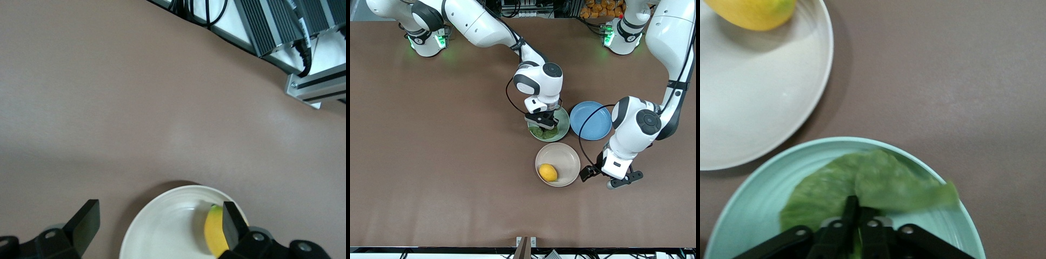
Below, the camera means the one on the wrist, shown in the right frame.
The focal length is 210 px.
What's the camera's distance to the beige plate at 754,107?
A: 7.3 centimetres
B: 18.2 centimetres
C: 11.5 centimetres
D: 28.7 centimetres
B
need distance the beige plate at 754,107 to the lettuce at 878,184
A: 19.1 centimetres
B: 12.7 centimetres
B
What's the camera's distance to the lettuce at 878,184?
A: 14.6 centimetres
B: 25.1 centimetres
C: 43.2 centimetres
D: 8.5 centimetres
A
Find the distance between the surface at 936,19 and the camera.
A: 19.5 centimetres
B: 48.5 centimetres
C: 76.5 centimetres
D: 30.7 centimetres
A
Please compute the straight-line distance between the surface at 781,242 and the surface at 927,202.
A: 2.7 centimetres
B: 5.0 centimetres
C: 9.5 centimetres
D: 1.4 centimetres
C
